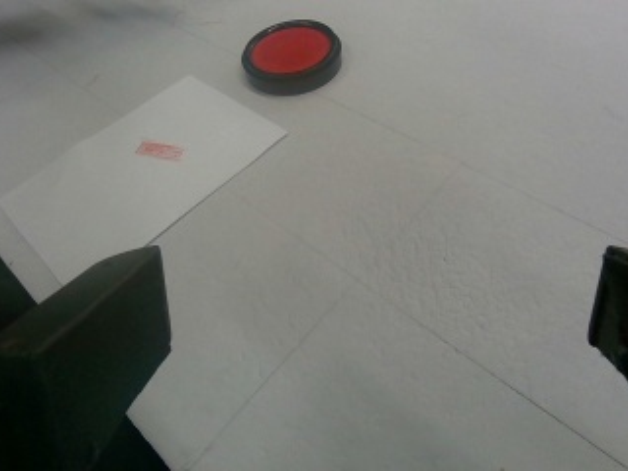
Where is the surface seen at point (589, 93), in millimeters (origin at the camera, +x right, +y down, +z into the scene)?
(168, -87, 248)

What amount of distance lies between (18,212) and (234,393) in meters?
0.177

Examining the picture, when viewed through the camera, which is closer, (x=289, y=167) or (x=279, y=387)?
(x=279, y=387)

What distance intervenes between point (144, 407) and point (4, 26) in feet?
1.264

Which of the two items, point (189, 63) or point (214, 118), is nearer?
point (214, 118)

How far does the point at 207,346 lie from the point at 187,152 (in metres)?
0.128

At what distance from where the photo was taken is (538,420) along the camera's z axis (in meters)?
0.156

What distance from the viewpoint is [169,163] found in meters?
0.263

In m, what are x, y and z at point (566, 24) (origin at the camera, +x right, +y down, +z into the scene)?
(0.178, -0.149, 0.289)

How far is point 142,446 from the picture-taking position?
0.589 ft

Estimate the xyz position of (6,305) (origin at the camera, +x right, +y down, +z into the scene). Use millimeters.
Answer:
(-160, 36, 231)

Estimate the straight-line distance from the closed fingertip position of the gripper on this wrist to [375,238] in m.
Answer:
0.102

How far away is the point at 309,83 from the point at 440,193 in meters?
0.119

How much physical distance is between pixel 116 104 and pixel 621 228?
1.040ft

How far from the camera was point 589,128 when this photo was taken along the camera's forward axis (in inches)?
9.15

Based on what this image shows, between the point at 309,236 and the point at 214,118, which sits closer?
the point at 309,236

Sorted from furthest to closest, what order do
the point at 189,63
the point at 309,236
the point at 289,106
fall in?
the point at 189,63
the point at 289,106
the point at 309,236

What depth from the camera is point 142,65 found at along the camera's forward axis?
0.328 meters

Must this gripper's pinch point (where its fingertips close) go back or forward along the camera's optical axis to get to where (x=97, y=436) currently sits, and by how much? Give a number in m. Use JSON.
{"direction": "back", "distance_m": 0.045}

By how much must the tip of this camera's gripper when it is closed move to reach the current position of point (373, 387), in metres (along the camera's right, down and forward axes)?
(0.009, 0.056, 0.061)

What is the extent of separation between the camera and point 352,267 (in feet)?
0.672

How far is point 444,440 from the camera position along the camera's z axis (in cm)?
15.8

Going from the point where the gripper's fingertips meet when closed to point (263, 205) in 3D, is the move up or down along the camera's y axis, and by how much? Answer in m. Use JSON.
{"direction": "up", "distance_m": 0.023}

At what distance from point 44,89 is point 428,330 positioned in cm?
32.6

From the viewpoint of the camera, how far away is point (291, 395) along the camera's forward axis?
176 mm

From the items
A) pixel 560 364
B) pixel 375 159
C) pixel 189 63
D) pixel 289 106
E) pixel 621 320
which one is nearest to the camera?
pixel 621 320

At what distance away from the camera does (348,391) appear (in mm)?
173
